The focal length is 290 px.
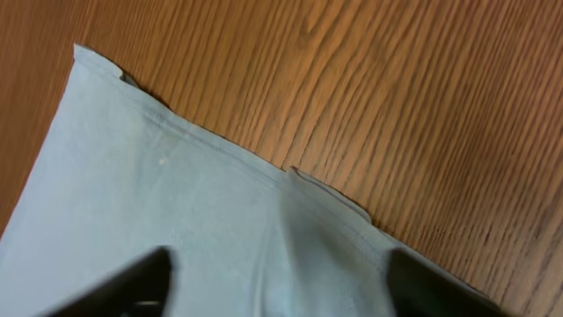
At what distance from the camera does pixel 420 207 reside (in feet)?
0.545

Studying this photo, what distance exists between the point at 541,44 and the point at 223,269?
23.6cm

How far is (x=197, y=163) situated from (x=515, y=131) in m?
0.201

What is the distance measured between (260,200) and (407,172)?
9.6cm

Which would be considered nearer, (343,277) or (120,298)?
(120,298)

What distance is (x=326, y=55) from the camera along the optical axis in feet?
0.618

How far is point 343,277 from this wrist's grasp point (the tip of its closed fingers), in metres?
0.101

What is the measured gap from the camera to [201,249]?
21.3 cm

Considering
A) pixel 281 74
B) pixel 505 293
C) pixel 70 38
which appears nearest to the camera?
pixel 505 293

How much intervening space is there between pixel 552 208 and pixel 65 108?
37.3cm

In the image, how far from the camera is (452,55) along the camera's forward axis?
0.164 metres

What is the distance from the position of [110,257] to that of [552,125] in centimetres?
31.9

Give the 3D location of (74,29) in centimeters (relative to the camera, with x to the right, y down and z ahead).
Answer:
(-19.7, -12.3, 27.1)

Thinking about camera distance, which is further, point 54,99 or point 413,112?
point 54,99

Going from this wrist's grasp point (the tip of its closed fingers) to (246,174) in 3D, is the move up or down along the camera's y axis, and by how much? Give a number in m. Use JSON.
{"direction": "up", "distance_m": 0.022}

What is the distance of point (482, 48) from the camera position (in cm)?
15.9

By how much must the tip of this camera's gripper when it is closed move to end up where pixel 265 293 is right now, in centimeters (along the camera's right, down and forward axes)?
(-0.9, 5.8, 10.0)

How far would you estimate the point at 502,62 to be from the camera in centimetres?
15.6

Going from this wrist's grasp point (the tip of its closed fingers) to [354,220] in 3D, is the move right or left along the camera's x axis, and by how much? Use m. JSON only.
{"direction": "right", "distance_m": 0.047}

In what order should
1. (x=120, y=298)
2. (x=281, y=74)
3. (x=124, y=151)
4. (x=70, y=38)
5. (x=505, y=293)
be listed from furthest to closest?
(x=70, y=38), (x=124, y=151), (x=281, y=74), (x=505, y=293), (x=120, y=298)

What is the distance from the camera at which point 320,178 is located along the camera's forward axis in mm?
186

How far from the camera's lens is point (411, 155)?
169 mm

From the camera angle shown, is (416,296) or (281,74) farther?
(281,74)

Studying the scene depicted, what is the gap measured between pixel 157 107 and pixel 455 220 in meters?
0.224

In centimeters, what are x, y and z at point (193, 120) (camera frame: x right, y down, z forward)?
(-6.6, -2.9, 22.1)

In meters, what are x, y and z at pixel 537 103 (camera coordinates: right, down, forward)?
(0.137, -0.028, 0.150)

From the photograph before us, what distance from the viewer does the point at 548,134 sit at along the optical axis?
5.81 inches
